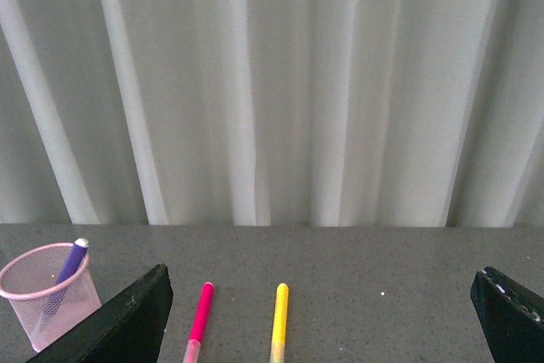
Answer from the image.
Which of the pink pen seen at x=196, y=338 or the cup seen at x=48, y=309 would a right-to-left scan of the image pass over first?

the pink pen

Sliding the cup seen at x=48, y=309 straight sideways in the image until it meets the pink pen seen at x=196, y=338, which direction would it travel: left or right?

right

